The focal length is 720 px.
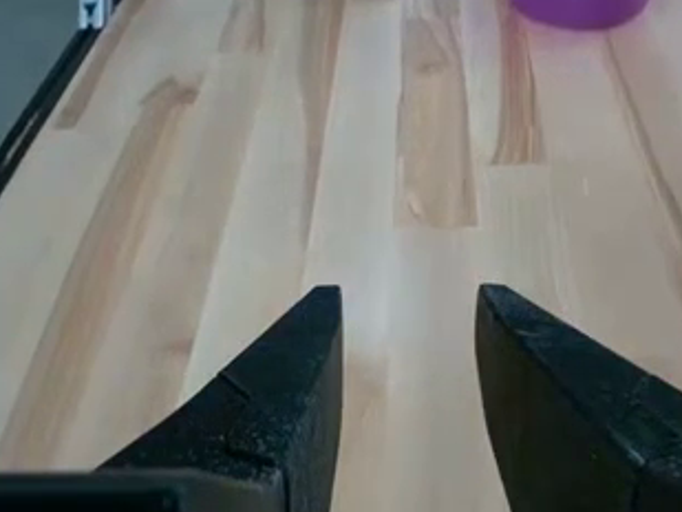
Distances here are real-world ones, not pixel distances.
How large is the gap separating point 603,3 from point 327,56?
0.617ft

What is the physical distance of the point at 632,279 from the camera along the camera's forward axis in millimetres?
335

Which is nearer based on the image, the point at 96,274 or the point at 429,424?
the point at 429,424

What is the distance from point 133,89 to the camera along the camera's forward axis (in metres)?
0.484

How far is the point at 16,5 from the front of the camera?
7.845ft

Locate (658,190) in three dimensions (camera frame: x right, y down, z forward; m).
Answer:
(0.165, -0.034, 0.371)

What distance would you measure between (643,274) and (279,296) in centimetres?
17.1

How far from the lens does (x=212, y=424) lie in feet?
0.219

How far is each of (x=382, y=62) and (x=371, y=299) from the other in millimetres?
203

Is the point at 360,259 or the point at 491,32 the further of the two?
the point at 491,32

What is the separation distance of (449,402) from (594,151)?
7.13 inches

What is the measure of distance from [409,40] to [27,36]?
6.884 ft

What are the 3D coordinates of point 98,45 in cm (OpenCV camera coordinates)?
(-17.9, -15.6, 52.9)

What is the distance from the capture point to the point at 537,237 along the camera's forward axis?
1.174ft

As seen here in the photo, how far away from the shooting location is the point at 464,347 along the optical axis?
1.047 feet

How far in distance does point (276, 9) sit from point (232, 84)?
10.1cm

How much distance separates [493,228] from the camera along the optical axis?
1.200 ft

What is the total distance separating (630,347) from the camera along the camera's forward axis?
0.310 metres

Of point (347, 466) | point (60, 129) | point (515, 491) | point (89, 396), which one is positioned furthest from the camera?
point (60, 129)

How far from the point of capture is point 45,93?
0.489 meters

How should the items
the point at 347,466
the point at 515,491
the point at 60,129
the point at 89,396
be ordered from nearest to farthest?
the point at 515,491
the point at 347,466
the point at 89,396
the point at 60,129

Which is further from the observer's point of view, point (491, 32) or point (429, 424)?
point (491, 32)

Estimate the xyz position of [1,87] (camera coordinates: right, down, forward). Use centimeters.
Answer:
(-97.4, -48.5, 206.1)
